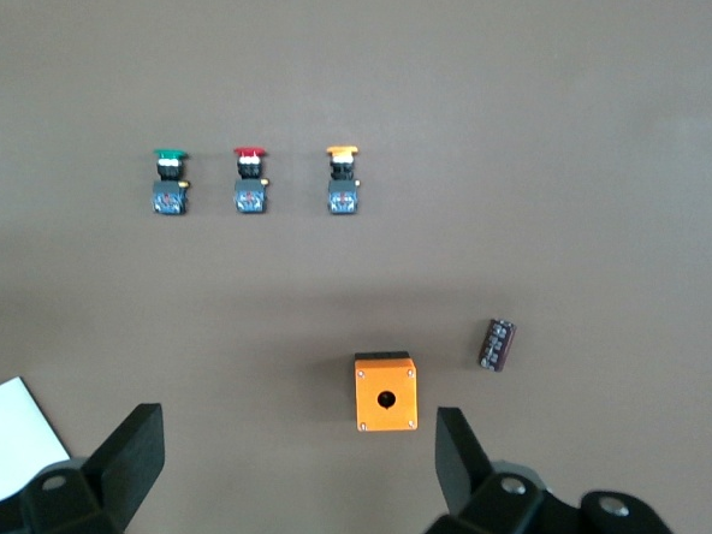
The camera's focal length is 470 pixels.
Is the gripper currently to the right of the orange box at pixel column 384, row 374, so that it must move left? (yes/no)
no

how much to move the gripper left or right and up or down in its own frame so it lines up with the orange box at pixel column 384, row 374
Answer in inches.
Move 2.9 inches right and 5.3 inches down.

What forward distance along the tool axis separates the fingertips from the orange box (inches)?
Still 14.9 inches.

